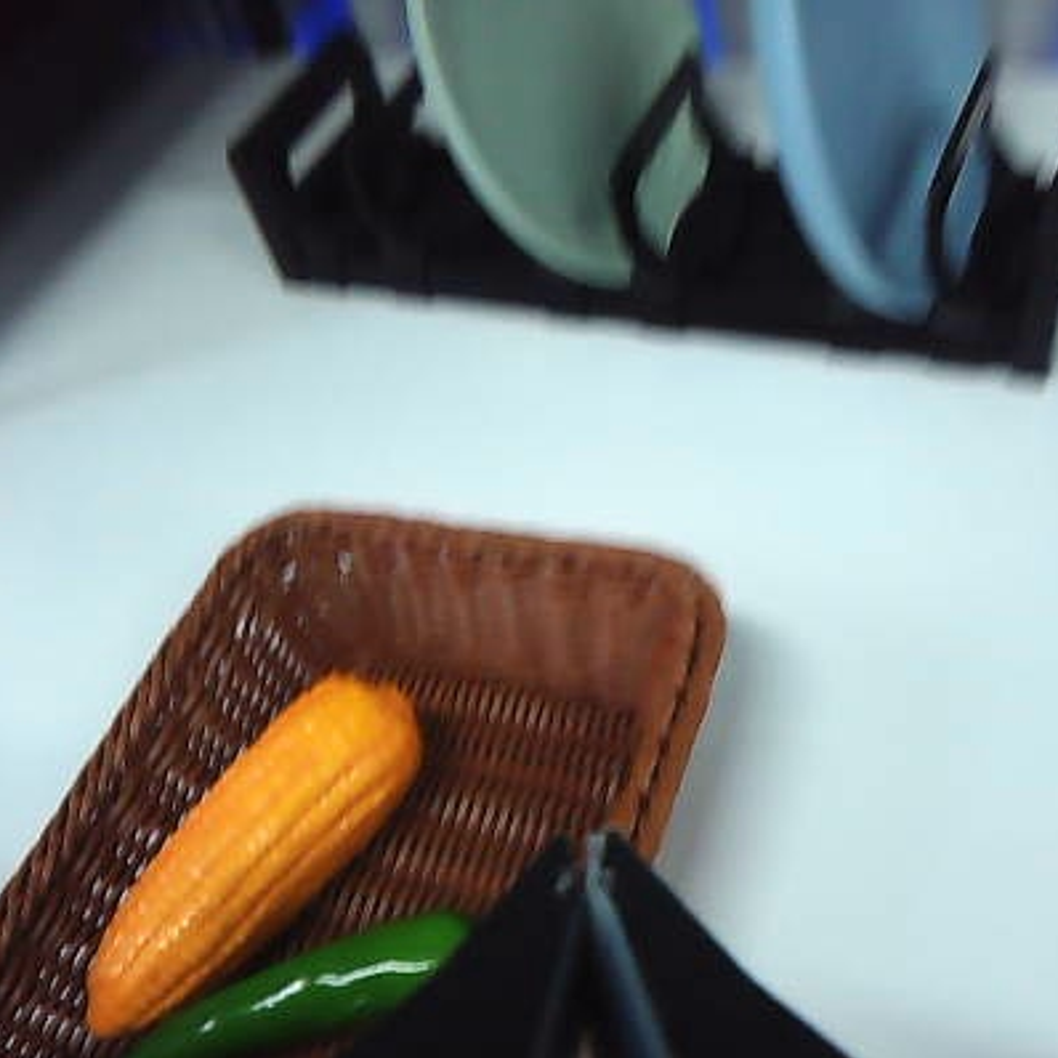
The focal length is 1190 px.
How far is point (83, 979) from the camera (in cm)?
38.9
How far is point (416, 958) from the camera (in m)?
0.357
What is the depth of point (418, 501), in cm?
55.1
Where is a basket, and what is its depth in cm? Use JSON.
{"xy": [556, 663], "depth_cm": 44.1}
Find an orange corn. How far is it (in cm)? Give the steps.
Position in the image: (315, 785)
Endpoints: (88, 1015), (405, 697)
Size in pixels = √((405 − 88)² + (1015 − 697)²) = 449 px
Actual size ≈ 13.7 cm
Distance from the camera = focal length × actual size / size in pixels = 1190 × 13.7 / 449 = 36.3 cm
